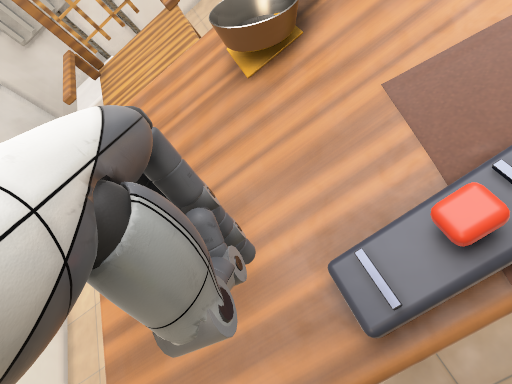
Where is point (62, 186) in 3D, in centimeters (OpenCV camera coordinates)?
(-4.3, -0.1, 6.8)

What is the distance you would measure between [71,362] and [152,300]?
1746 mm

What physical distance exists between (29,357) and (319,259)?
10.68 inches

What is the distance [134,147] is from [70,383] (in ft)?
5.673

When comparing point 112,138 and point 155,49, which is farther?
point 155,49

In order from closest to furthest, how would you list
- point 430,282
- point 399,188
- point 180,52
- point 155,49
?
point 430,282
point 399,188
point 180,52
point 155,49

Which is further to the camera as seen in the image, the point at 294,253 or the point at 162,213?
the point at 294,253

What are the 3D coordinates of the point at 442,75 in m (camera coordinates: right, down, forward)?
(0.192, -0.120, 0.321)

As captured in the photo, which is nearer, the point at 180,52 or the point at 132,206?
the point at 132,206

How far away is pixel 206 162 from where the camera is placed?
1.466 ft

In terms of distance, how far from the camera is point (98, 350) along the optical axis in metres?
1.380

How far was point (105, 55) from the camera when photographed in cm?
232.9

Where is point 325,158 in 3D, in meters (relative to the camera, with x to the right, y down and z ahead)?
(0.078, -0.038, 0.350)

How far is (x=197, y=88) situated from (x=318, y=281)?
392mm

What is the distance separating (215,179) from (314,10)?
0.297m

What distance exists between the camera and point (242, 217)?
0.374 m

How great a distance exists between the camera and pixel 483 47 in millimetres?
312

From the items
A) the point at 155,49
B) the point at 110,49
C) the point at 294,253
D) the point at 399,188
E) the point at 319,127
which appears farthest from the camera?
the point at 110,49

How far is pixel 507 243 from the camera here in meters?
0.218

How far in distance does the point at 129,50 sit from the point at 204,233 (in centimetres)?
154.3

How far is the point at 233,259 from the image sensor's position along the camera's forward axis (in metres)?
0.143

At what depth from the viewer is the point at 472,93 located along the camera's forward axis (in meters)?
0.298

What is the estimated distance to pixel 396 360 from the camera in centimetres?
24.3
